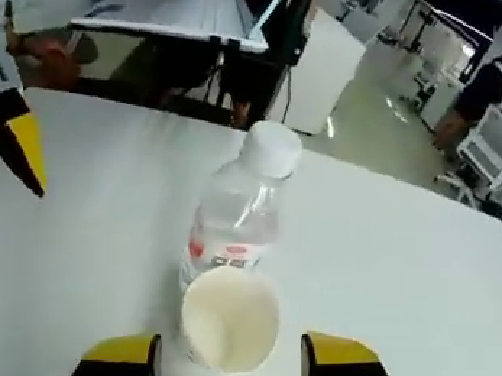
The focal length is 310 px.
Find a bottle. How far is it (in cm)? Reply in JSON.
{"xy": [235, 226], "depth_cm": 18.5}
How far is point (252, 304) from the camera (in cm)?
20.0
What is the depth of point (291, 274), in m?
0.320
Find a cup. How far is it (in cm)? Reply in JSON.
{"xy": [229, 302], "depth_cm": 19.7}
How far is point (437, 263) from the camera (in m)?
0.400
